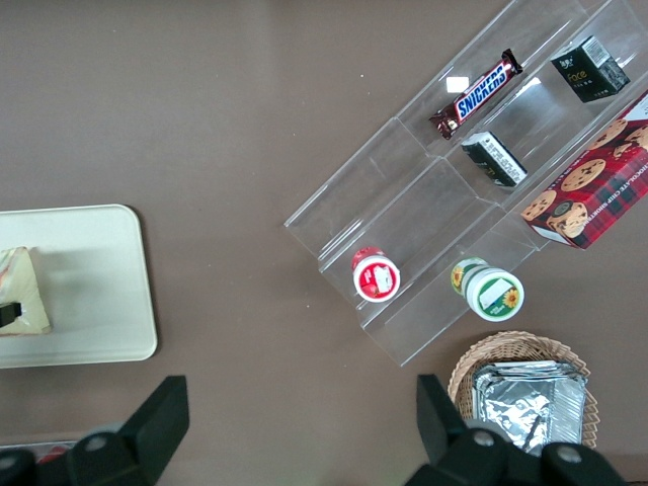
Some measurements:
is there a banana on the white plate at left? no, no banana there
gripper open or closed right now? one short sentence The gripper is open.
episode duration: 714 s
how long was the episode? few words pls 714 s
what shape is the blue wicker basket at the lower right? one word Round, though it's tan rather than blue.
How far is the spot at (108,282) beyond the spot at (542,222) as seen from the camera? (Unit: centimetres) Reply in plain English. The spot at (108,282) is 18.0 centimetres farther back.
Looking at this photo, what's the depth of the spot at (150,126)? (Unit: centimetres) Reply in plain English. It's about 59.5 centimetres away.
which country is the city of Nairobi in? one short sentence Nairobi is in Kenya.
